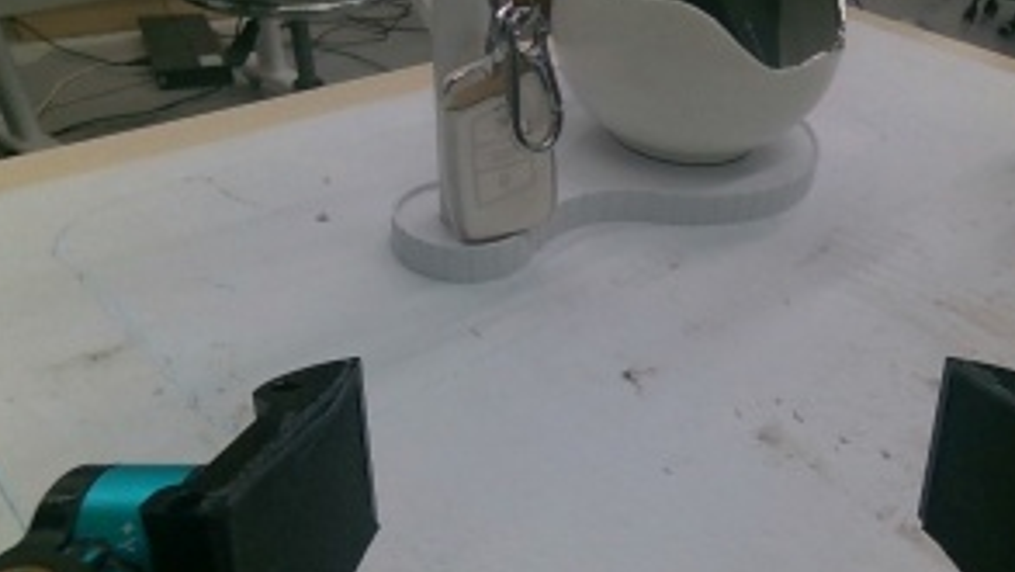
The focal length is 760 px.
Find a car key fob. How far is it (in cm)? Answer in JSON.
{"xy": [497, 143], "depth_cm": 28.3}
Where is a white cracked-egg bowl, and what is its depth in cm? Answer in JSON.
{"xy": [698, 84], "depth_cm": 30.8}
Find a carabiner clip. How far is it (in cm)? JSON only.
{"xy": [517, 60], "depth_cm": 26.4}
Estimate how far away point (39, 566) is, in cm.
6.7
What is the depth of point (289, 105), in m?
0.403
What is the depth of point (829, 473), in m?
0.238
